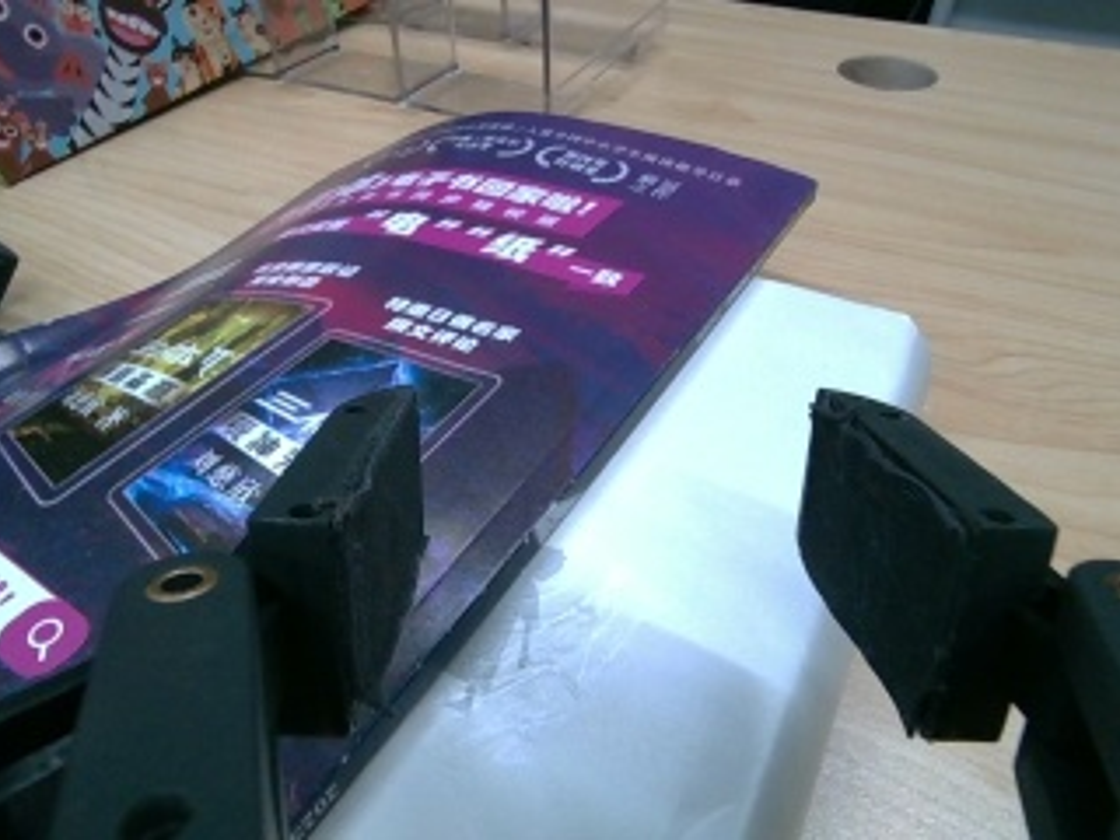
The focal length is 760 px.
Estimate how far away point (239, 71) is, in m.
0.41
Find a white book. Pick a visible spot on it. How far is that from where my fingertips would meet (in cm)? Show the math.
Where the fingertips would meet: at (611, 464), depth: about 11.2 cm
White book: at (722, 579), depth: about 13.0 cm
Ahead = object depth - fingertip depth = 13.0 - 11.2 = 1.8 cm
Right of the fingertips: about 2.1 cm
Down from the fingertips: about 2.1 cm
Straight-line distance = sqrt(ahead^2 + right^2 + down^2) = sqrt(1.8^2 + 2.1^2 + 2.1^2) = 3.5 cm
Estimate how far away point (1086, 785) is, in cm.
6.2
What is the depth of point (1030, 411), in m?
0.21
